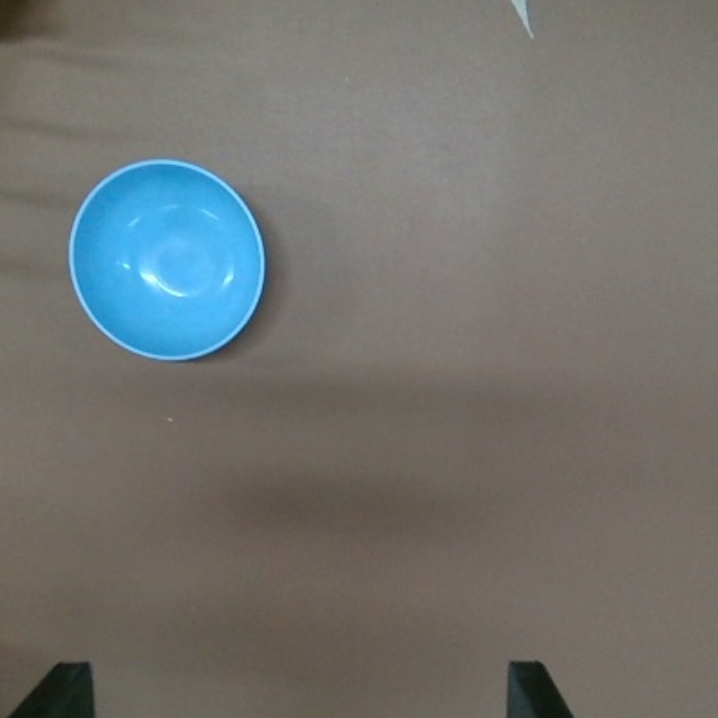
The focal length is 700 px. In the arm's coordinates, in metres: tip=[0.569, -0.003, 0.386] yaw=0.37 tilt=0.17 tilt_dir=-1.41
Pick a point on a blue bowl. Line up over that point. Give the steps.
Blue bowl: pixel (167, 254)
Going straight down, the gripper lands at: (352, 362)
Offset right in the image: about -0.136 m
Offset up in the image: about 0.085 m
Image right, in the arm's axes = (cos(yaw), sin(yaw)) = (cos(0.37), sin(0.37)) = (0.932, 0.362)
Image up, in the arm's axes = (-sin(yaw), cos(yaw)) = (-0.362, 0.932)
Move = offset right * image right + offset up * image up = -0.136 * (0.932, 0.362) + 0.085 * (-0.362, 0.932) = (-0.158, 0.030) m
Goal = tip + move = (0.569, -0.003) + (-0.158, 0.030) = (0.411, 0.027) m
Distance to move = sqrt((-0.158)^2 + 0.030^2) = 0.161 m
Already lined up (within 0.02 m)? 0.161 >= 0.02, so no
